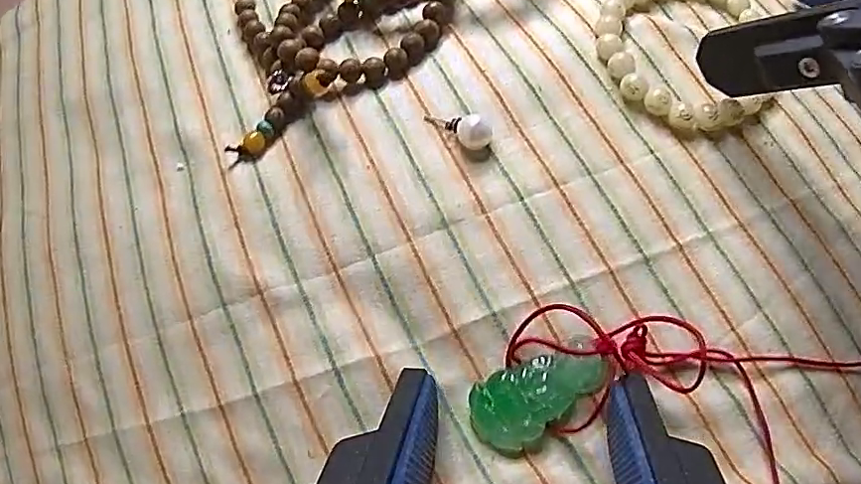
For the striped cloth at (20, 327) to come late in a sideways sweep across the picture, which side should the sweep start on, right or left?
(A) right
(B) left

A

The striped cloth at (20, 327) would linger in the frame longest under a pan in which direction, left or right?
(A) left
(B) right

A

